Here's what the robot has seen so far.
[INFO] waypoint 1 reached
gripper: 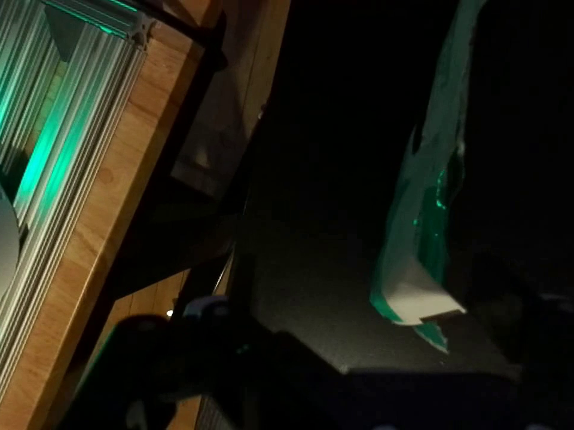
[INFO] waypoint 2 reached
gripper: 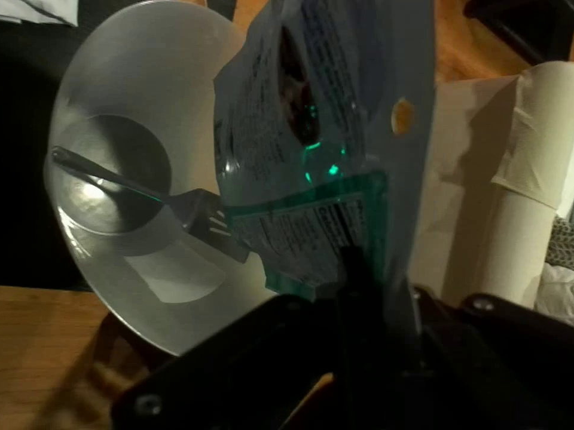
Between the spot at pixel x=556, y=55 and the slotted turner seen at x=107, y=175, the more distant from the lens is the spot at pixel x=556, y=55.
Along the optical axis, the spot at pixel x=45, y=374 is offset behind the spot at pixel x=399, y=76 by 1.143 m.
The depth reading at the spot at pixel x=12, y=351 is 1.194 m.
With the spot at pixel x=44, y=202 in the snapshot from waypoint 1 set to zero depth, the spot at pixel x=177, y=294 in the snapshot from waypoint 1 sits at 0.780 m.
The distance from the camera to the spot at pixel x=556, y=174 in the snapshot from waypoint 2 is 1.245 m.
